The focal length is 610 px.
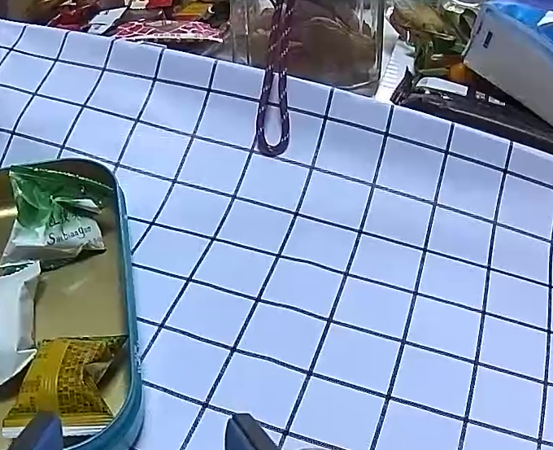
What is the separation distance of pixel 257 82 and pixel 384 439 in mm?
245

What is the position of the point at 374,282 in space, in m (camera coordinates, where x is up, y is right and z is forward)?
(-0.032, 0.056, 0.342)

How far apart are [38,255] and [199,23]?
27.6 centimetres

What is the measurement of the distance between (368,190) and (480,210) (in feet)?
0.243

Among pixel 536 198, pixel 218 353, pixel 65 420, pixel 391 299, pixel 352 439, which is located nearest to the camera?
pixel 65 420

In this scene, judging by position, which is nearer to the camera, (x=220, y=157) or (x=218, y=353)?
(x=218, y=353)

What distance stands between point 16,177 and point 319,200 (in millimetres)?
188

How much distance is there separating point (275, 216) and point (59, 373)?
17.2 cm

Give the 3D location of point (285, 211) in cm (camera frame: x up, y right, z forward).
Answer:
(0.9, 0.6, 37.9)

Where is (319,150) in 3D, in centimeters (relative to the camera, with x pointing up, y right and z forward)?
(4.9, 2.9, 39.6)

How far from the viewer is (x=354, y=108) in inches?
15.51

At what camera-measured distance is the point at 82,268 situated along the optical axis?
0.341 m

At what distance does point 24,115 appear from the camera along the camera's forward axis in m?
0.402

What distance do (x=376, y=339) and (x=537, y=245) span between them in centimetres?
13.5

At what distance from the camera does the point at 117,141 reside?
40.0 centimetres

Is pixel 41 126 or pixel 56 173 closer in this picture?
pixel 56 173

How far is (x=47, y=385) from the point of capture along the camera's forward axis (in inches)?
9.83

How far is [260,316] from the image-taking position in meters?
0.322

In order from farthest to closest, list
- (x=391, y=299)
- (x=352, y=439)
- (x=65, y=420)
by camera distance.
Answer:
(x=391, y=299)
(x=352, y=439)
(x=65, y=420)

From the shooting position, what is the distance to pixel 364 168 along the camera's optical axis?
39.1 centimetres

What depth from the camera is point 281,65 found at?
1.284ft

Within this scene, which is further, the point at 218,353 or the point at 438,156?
the point at 438,156

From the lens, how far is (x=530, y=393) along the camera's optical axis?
28.9cm
